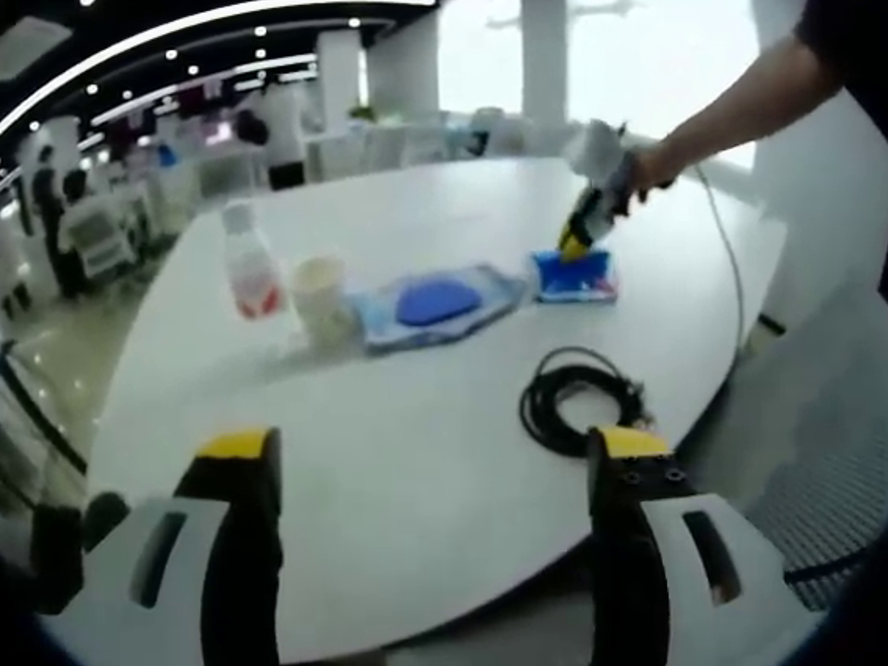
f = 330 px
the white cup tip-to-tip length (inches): 3.9
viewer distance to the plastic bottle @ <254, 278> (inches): 11.3
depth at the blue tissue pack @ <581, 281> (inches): 17.0
